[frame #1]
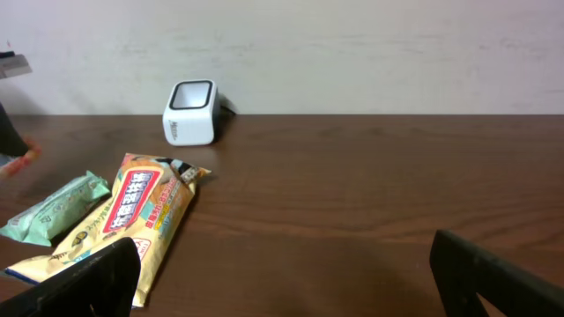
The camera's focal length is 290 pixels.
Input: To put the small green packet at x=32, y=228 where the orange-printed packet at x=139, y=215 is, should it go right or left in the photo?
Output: right
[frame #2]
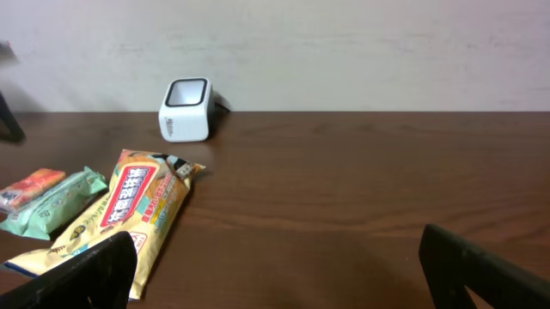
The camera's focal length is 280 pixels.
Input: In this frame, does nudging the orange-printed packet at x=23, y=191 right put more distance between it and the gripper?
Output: No.
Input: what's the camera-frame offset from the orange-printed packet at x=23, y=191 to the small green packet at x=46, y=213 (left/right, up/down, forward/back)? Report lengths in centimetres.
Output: right: 6.6, down: 1.9 and back: 4.3
